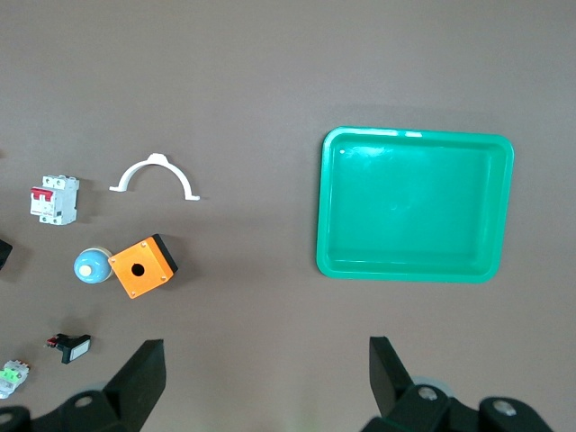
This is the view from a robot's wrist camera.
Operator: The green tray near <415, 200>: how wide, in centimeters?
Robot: about 32.7 centimeters
